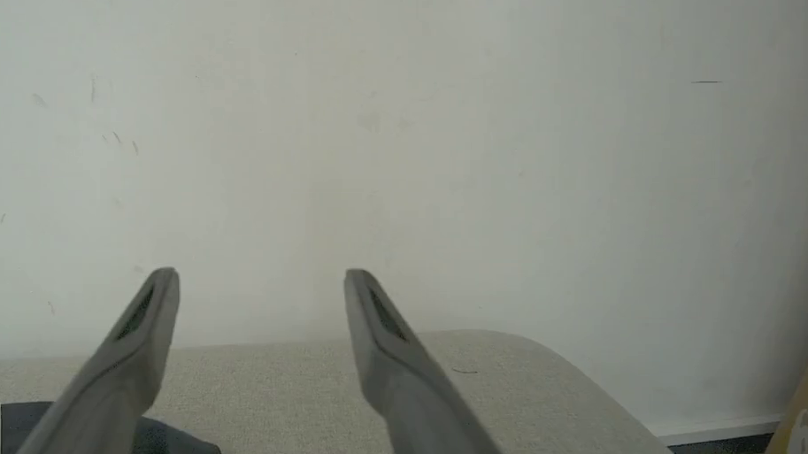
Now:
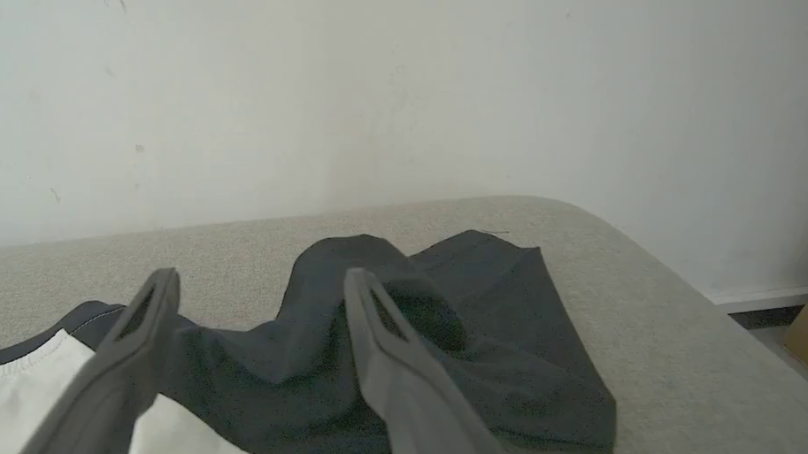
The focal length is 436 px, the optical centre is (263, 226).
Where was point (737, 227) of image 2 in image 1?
[698, 358]
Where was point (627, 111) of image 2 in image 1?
[581, 252]
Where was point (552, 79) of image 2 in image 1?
[512, 224]
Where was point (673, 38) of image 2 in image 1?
[615, 192]
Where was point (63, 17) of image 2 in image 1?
[81, 154]
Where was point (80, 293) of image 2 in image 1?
hidden
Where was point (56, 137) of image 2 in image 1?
[60, 255]
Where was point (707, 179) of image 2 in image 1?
[663, 314]
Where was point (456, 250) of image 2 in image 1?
hidden
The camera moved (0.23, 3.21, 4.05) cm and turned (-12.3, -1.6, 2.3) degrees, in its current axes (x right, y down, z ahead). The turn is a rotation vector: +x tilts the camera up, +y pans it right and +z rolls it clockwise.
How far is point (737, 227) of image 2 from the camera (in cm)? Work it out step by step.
Match in image 1: (698, 358)
Lens distortion: too large to triangulate
Depth: about 53.5 cm
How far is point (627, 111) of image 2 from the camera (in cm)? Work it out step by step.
Match in image 1: (581, 252)
Lens distortion: too large to triangulate
Depth: about 46.4 cm
